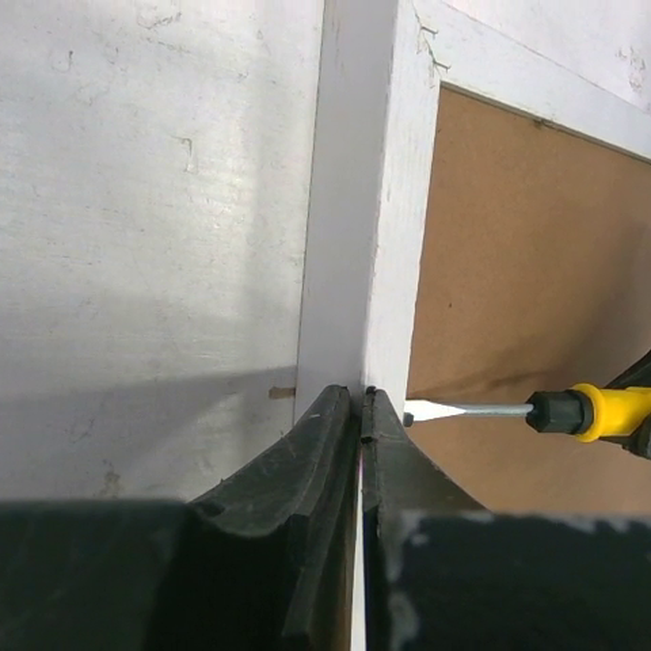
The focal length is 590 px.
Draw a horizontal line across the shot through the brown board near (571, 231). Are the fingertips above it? No
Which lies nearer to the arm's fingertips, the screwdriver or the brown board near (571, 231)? The screwdriver
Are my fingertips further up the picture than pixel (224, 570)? Yes
